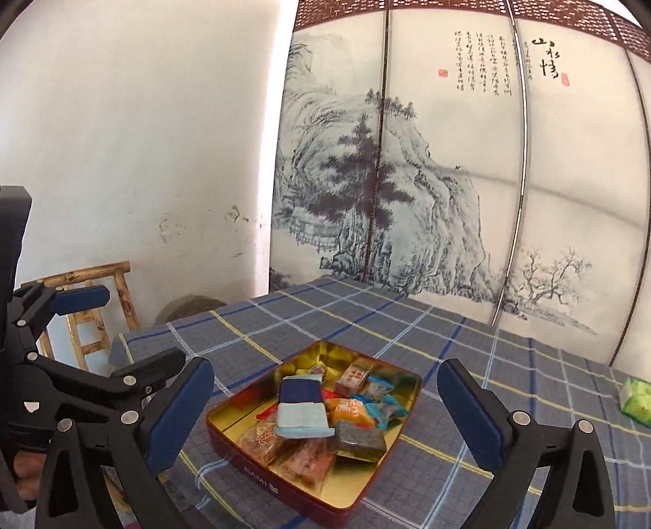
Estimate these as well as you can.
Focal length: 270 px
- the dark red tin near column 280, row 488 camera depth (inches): 6.9
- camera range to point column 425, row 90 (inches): 29.3
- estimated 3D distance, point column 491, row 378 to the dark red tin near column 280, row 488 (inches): 16.7
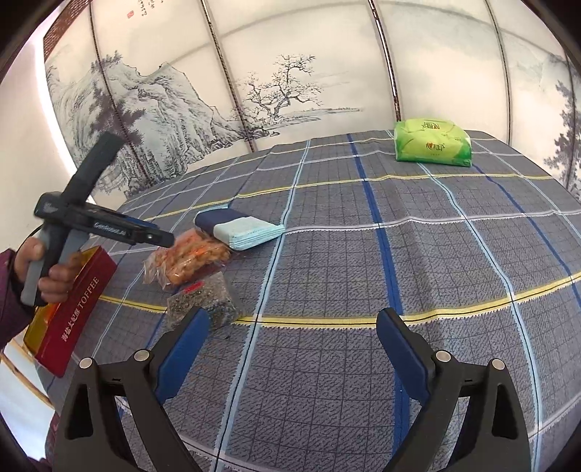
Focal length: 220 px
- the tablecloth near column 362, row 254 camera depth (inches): 7.6
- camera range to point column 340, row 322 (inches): 5.9
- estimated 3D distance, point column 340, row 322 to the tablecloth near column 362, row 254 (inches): 2.8
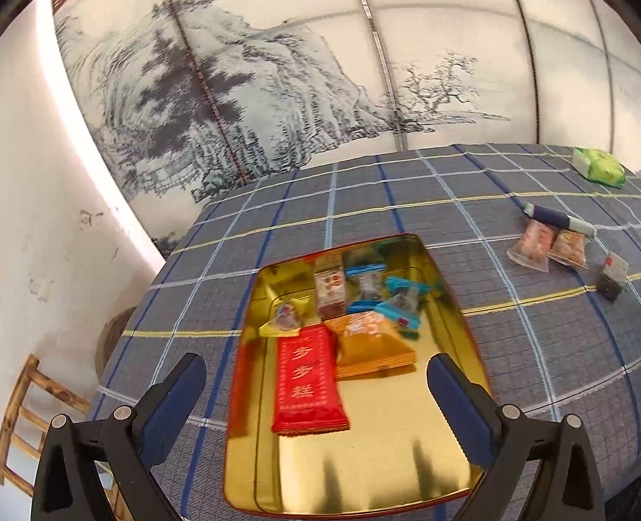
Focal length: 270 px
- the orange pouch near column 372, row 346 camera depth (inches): 8.0
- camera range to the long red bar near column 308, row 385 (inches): 7.9
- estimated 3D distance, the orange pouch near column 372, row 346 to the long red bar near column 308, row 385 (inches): 2.4
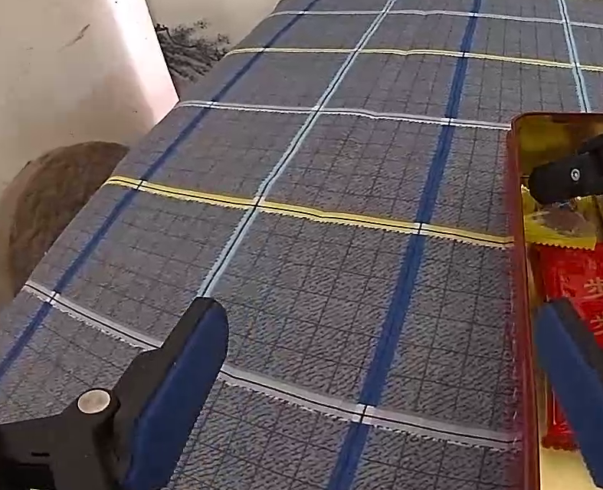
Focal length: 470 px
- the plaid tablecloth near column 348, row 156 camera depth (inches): 12.4
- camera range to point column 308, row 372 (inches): 8.4
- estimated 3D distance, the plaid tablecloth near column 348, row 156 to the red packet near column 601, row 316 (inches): 7.6
